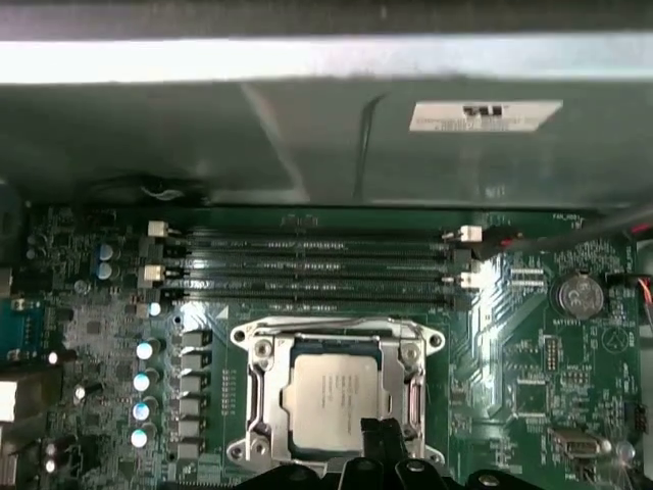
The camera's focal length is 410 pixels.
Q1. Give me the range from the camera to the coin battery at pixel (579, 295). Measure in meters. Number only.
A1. 0.185

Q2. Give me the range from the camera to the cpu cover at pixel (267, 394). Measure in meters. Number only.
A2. 0.190

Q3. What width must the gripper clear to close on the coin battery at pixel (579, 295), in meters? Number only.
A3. 0.021

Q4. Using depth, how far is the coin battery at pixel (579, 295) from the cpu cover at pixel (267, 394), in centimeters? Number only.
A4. 15.1

